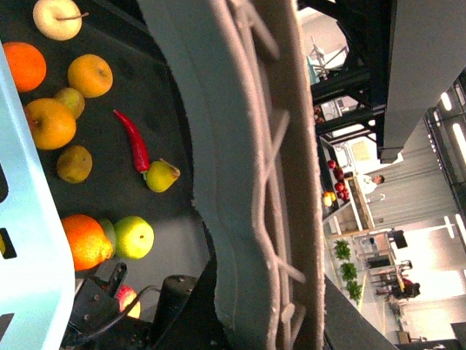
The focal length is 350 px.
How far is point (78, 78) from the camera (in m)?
0.63
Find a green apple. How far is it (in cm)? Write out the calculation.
Pixel: (134, 236)
Edge pixels: (133, 216), (136, 259)
Size in pixels = sqrt((136 - 133)^2 + (259 - 216)^2) = 43 px
Real size: about 7.9 cm
Depth = focal length * real size / size in pixels = 350 * 7.9 / 43 = 64.3 cm
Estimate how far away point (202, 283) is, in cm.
7.6
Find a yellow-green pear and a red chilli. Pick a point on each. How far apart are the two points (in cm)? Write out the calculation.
Yellow-green pear: at (161, 175), depth: about 77.6 cm
Red chilli: at (134, 138), depth: about 76.6 cm
Gap across the image: about 10.0 cm
Depth gap = 77.6 - 76.6 = 1.0 cm
Distance = sqrt(gap across the image^2 + depth gap^2) = sqrt(10.0^2 + 1.0^2) = 10.0 cm
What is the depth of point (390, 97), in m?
0.65
